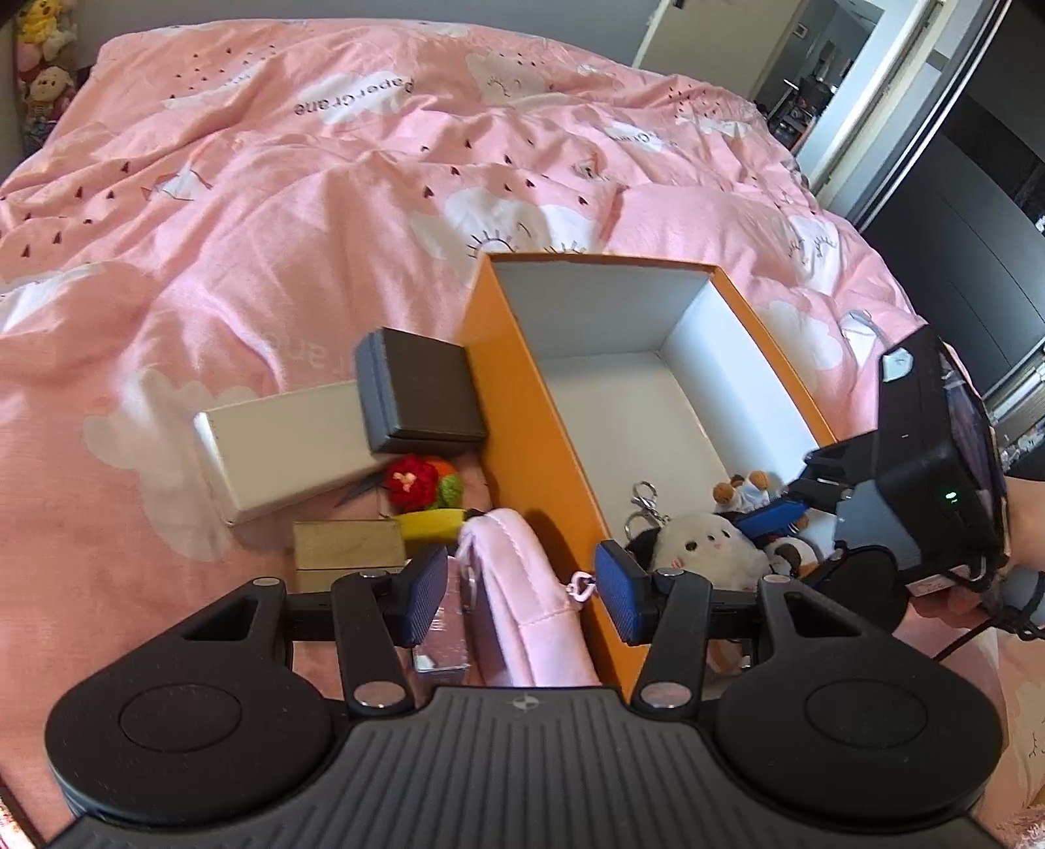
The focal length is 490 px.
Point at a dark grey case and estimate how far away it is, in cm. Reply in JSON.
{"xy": [418, 399], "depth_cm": 28.8}
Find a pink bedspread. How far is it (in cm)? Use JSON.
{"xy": [260, 196], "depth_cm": 34.9}
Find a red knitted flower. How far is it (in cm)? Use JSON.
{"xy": [412, 479], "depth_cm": 28.7}
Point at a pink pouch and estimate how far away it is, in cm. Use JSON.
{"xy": [516, 588], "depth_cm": 21.5}
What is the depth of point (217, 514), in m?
0.216
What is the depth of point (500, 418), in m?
0.296
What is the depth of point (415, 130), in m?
0.539
